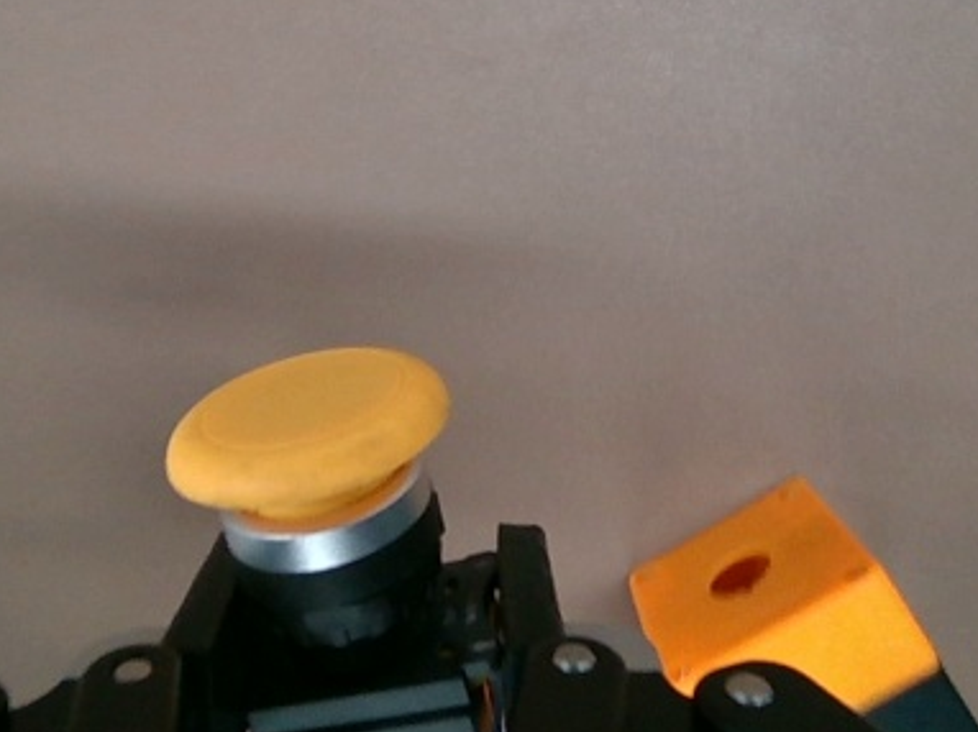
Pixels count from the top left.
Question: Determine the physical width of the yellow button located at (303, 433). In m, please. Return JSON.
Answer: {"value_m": 0.039}

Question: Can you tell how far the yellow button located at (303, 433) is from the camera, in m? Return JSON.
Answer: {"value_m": 0.131}

